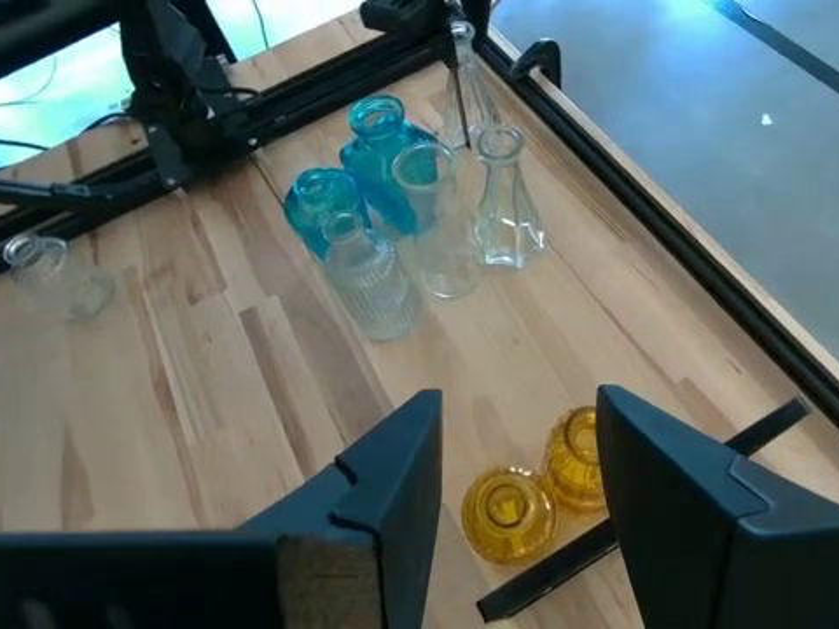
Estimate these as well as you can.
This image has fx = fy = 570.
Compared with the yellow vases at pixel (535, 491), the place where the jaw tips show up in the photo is higher.
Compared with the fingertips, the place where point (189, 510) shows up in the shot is lower.
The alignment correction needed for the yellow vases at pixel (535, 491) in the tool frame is 1 in right and 6 in down.
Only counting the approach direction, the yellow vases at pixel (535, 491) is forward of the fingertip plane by 7 in.
